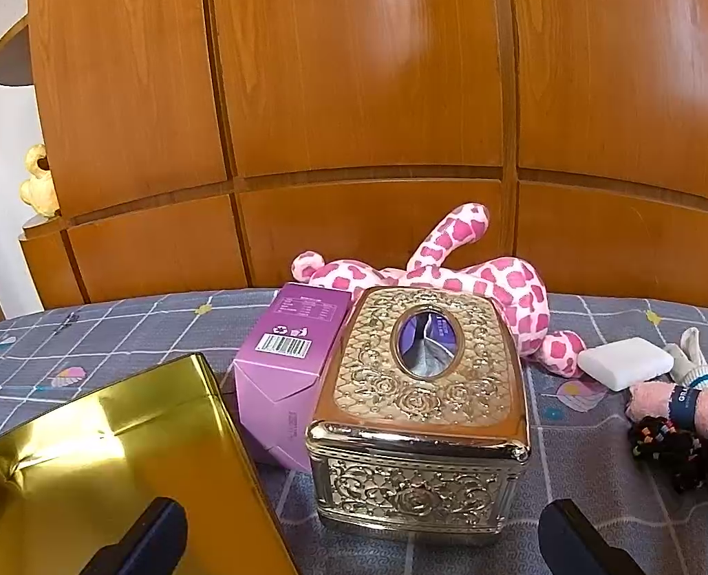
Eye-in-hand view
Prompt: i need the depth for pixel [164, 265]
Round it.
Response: 67 cm

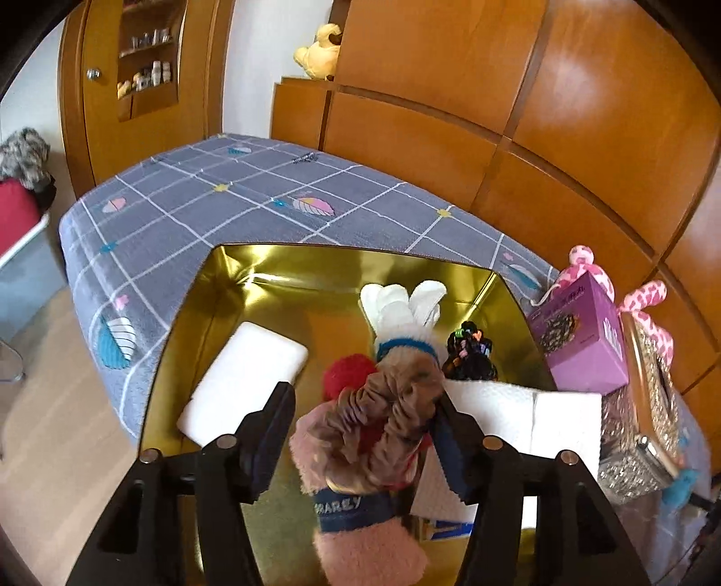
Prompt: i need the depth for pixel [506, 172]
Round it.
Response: 40 cm

